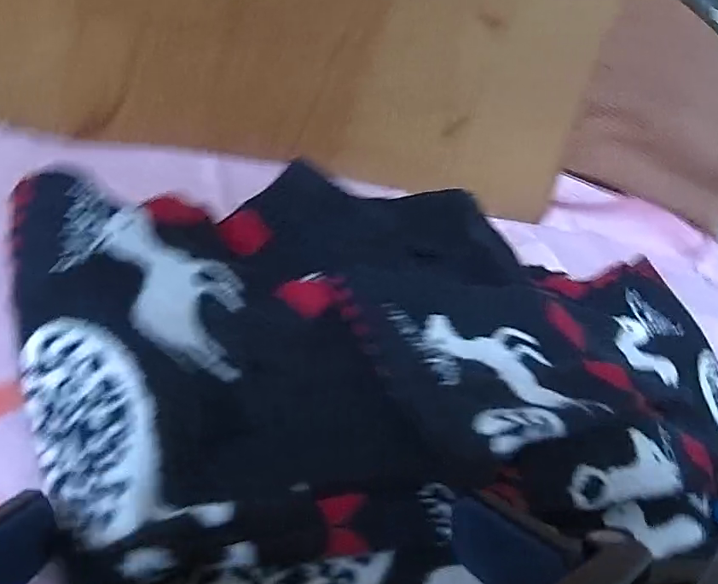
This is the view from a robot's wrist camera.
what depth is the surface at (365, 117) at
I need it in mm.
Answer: approx. 432 millimetres
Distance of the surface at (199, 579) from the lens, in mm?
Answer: approx. 142 millimetres
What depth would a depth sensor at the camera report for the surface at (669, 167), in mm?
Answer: approx. 573 millimetres
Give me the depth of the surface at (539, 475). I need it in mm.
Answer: approx. 205 millimetres
